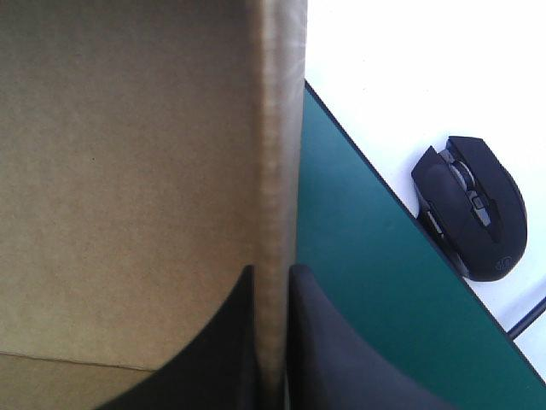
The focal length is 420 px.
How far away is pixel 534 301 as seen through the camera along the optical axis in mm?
309

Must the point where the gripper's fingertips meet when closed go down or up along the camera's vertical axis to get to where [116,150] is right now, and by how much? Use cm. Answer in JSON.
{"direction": "up", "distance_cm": 4.7}

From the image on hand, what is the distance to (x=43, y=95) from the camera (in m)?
0.175

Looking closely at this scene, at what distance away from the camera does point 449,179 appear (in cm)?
27.5

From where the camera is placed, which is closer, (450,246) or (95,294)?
(95,294)

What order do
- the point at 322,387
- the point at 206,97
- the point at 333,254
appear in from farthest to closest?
the point at 333,254 → the point at 206,97 → the point at 322,387

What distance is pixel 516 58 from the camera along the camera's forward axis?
0.937 ft

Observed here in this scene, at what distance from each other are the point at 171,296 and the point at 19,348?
3.63 inches

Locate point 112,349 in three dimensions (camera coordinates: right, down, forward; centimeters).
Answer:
(-8.0, 8.3, 21.4)

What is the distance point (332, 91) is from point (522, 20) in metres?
0.133

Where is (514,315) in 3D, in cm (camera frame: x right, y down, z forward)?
(17.7, 9.5, 31.0)

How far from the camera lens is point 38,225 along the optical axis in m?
0.195

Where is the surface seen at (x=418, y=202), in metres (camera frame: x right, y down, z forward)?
(0.103, 0.012, 0.297)

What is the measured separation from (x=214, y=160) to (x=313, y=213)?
0.082 metres

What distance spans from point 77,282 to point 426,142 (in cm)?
23.1

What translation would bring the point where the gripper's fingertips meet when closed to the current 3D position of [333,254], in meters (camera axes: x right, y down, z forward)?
(0.034, 0.007, 0.118)

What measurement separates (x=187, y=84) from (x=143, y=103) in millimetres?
20

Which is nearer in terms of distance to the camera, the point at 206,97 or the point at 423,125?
the point at 206,97

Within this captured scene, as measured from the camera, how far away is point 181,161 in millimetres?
176

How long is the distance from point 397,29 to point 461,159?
3.76 inches

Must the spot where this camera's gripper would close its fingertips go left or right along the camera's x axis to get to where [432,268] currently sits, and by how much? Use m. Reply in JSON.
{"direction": "right", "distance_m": 0.090}

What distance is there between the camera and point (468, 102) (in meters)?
0.289

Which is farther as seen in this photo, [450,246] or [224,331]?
[450,246]

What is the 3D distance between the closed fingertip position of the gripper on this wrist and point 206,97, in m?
0.085

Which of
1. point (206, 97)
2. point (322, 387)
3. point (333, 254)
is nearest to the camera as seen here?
point (322, 387)

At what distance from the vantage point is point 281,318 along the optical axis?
0.094 meters

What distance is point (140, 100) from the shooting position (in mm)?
171
